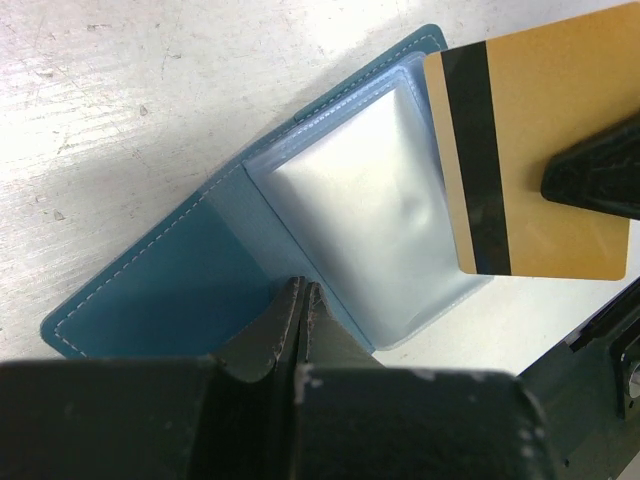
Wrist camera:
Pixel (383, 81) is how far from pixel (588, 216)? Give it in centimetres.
8.3 centimetres
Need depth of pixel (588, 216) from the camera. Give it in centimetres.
12.2 centimetres
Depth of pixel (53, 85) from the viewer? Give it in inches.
4.2 inches
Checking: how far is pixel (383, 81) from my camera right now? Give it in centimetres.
14.6 centimetres
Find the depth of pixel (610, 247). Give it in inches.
4.9 inches
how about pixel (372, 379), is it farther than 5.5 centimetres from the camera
no
